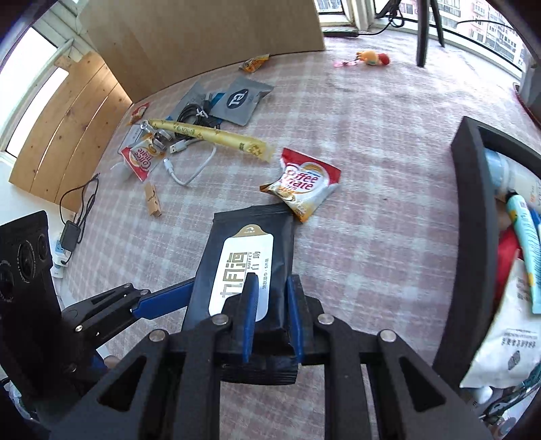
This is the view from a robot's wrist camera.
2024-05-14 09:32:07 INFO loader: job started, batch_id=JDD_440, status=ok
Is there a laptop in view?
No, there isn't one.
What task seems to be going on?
A gripper seems to be picking up items from a cluttered table, perhaps to sort them into a bin.
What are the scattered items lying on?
A checked cloth
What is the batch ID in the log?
JDD_440
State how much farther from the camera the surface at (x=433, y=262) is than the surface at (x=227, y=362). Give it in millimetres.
Approximately 65mm
